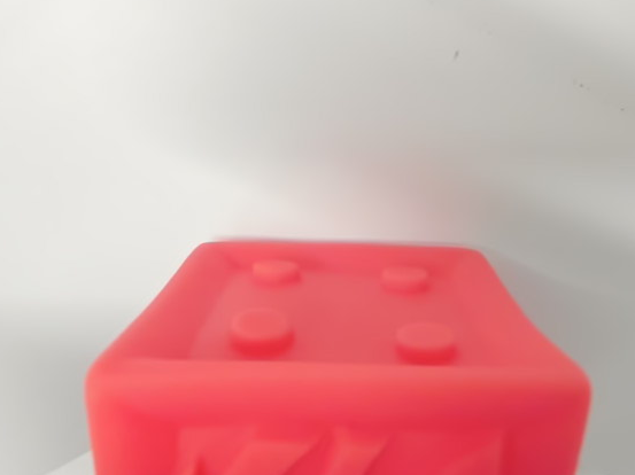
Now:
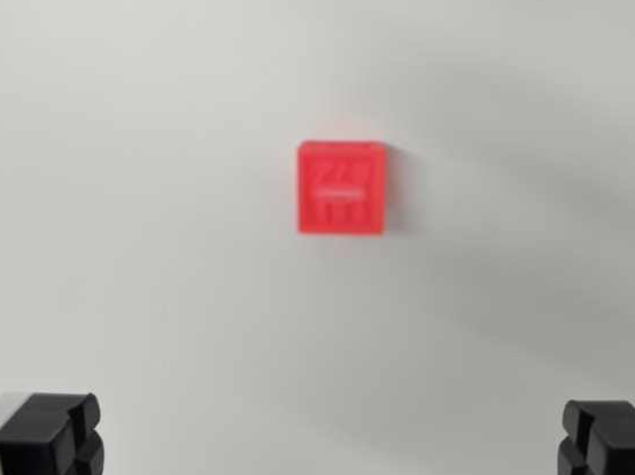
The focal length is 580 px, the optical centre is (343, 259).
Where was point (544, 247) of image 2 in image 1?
out of view
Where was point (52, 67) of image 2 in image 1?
out of view
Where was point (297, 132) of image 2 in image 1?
[184, 212]
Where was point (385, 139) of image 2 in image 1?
[491, 232]
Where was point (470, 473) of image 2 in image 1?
out of view
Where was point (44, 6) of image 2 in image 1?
out of view
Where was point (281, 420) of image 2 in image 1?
out of view
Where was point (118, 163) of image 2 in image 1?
out of view
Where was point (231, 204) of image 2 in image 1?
out of view
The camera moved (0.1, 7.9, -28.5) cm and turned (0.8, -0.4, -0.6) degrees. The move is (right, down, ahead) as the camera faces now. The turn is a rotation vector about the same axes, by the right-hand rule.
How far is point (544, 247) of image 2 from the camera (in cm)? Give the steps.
In image 1: out of view, so can't triangulate
Estimated depth ≈ 41.9 cm
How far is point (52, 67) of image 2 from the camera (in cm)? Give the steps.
In image 1: out of view, so can't triangulate
Estimated depth ≈ 38.7 cm
